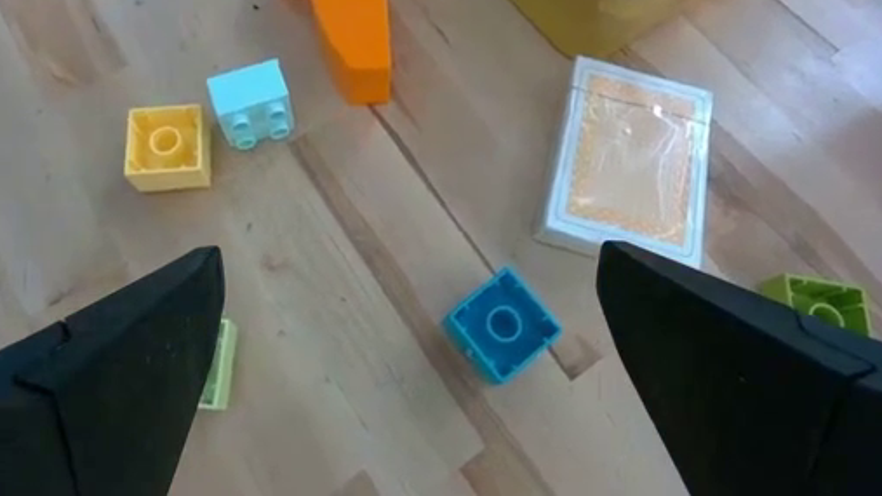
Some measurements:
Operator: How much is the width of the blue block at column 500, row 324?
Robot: Around 3.4 cm, I'd say.
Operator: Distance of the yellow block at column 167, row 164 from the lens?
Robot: The yellow block at column 167, row 164 sits about 24.1 cm away.
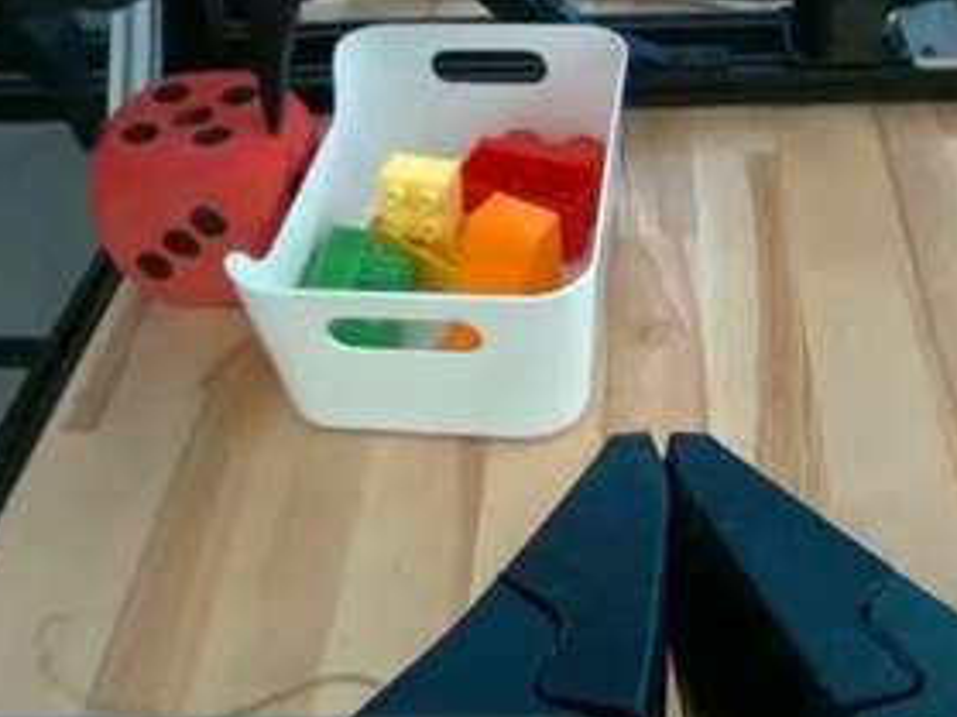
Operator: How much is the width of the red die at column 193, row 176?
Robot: Around 8.6 cm, I'd say.
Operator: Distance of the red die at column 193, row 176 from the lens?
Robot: The red die at column 193, row 176 sits about 46.8 cm away.
